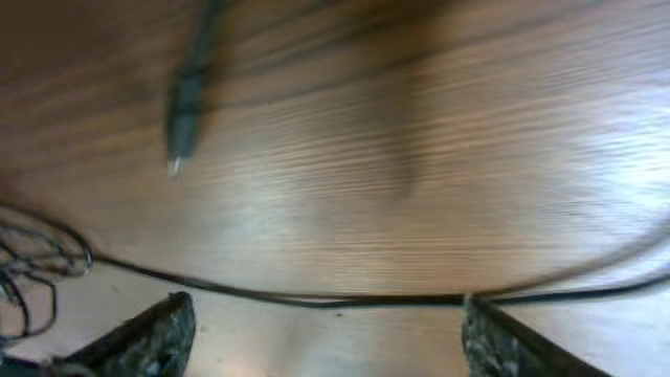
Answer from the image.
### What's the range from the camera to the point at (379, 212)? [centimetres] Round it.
13 cm.

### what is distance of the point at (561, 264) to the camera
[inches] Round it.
5 in.

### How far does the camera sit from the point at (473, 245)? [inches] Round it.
5 in.

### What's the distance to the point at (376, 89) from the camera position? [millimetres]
96 mm.

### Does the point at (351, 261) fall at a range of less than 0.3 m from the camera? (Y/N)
Y.

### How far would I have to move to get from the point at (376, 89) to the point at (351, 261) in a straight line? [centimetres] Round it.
8 cm.

